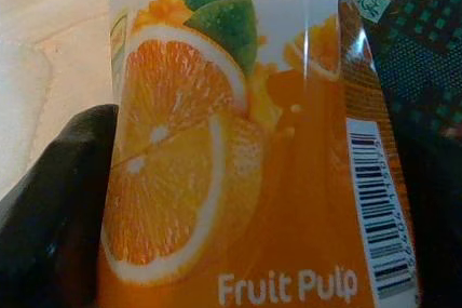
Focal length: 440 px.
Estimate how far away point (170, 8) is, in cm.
6.9
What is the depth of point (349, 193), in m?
0.06
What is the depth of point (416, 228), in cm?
6.8
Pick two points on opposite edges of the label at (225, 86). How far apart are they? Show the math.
Actual size ≈ 4.3 cm
Edges: (115, 86), (378, 87)
Size in pixels = √((378 - 115)² + (87 - 86)²) = 263 px
